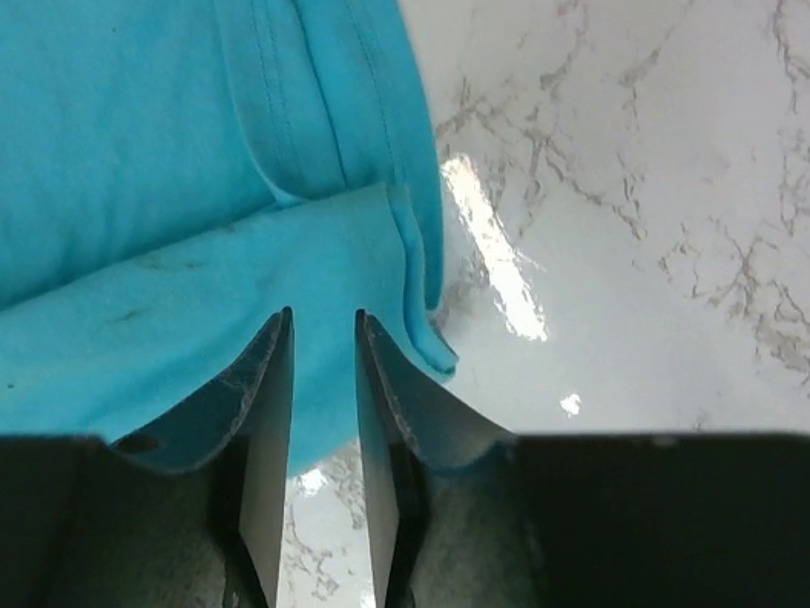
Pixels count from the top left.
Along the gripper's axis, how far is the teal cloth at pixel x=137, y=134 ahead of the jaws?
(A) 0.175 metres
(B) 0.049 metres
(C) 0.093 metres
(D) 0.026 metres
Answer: C
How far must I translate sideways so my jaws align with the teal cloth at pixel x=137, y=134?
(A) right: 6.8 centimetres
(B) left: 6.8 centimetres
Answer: B
